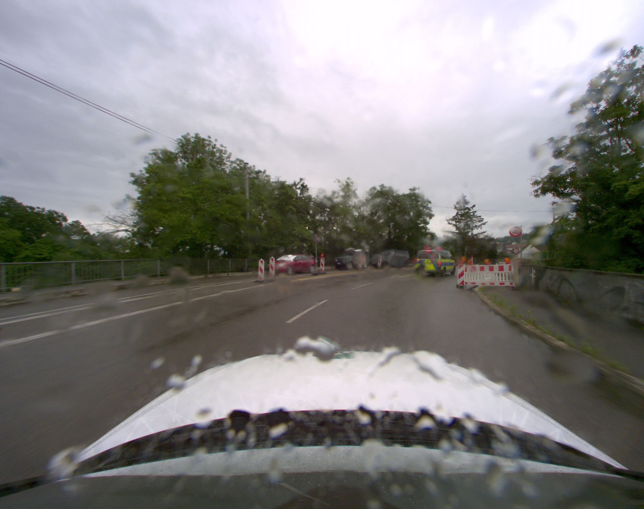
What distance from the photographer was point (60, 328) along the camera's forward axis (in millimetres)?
5369

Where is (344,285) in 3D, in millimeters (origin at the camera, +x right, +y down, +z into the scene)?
(1188, 1548, 13171)

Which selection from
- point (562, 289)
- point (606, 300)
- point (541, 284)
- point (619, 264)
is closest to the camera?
point (606, 300)

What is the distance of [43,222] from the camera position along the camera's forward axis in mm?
42715

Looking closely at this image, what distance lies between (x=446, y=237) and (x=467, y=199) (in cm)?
882

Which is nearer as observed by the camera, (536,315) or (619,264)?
(536,315)

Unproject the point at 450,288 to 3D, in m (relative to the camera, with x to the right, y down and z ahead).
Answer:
(6.07, 1.60, 11.91)

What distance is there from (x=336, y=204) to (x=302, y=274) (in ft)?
41.1

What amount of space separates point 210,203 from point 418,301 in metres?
15.9

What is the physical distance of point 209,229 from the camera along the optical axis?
17.2 metres

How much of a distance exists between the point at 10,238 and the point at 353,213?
151ft

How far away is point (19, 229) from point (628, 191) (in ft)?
216

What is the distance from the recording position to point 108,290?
33.3ft

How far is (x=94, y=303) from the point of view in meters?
8.02

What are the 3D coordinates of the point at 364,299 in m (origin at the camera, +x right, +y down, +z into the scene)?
(1.51, 1.54, 8.90)

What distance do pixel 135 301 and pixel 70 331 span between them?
11.2ft

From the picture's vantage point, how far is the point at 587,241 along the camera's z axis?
13388mm

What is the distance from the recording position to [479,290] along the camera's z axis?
1054cm

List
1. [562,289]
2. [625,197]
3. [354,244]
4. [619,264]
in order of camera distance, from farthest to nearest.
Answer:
[354,244] → [619,264] → [625,197] → [562,289]

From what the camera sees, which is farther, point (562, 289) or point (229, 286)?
point (229, 286)

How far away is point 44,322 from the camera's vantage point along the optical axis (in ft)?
19.2

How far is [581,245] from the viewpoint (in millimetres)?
16550

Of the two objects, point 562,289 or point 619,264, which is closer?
point 562,289
